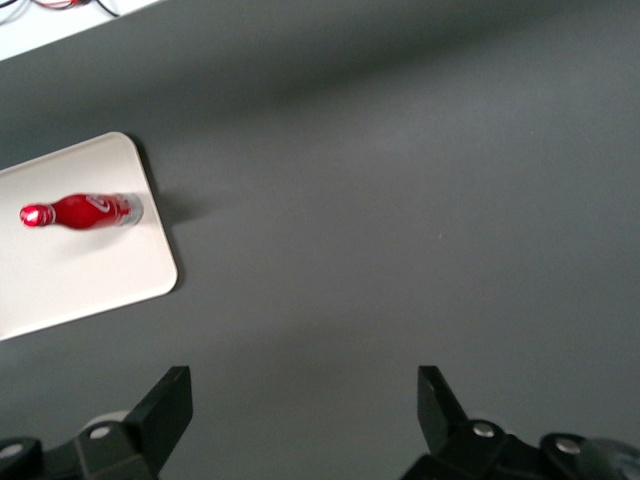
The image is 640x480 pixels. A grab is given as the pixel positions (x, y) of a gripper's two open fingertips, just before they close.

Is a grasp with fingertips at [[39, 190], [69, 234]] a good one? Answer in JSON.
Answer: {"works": true}

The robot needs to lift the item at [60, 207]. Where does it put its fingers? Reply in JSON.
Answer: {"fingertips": [[55, 242], [58, 187]]}

